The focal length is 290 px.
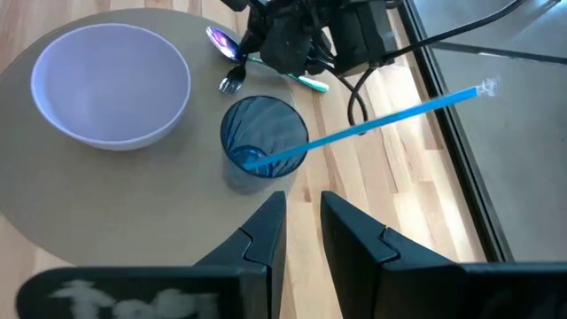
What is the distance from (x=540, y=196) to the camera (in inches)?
68.48

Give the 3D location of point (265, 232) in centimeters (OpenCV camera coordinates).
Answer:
(-0.4, 1.9, 7.2)

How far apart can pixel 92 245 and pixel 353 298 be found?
32.0 cm

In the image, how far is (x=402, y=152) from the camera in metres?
0.467

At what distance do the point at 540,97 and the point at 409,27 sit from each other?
7.393ft

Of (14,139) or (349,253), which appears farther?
(14,139)

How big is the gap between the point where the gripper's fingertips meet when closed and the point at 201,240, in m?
0.261

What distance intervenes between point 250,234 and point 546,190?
237.0 centimetres

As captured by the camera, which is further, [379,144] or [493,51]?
[493,51]

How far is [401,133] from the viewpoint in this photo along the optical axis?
48.3cm

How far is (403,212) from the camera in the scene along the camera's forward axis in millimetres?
426

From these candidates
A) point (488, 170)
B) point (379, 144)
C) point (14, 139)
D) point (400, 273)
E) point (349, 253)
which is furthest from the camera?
point (488, 170)

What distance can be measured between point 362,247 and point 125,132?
1.151 ft

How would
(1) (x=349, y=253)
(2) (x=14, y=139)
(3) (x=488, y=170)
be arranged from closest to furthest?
(1) (x=349, y=253)
(2) (x=14, y=139)
(3) (x=488, y=170)

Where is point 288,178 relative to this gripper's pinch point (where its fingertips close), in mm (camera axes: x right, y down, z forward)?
(-2, 11, 286)

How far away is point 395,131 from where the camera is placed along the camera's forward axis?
1.572 ft

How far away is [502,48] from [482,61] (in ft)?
1.064

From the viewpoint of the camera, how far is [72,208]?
1.019ft

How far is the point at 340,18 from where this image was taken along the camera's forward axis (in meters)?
0.315

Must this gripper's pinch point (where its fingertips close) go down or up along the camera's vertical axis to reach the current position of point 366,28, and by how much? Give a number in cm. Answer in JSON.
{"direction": "up", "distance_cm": 15.5}

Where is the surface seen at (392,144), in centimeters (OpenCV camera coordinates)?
(17.8, -2.0, 46.7)

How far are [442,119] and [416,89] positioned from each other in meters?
0.070

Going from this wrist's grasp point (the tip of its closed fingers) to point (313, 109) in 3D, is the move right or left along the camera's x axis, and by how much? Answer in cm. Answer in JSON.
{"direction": "right", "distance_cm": 3.8}

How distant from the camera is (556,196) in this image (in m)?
1.773

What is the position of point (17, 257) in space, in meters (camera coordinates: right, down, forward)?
(-0.262, 0.099, 0.282)

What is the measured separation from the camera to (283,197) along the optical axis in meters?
0.100

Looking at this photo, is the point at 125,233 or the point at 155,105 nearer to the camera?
the point at 125,233
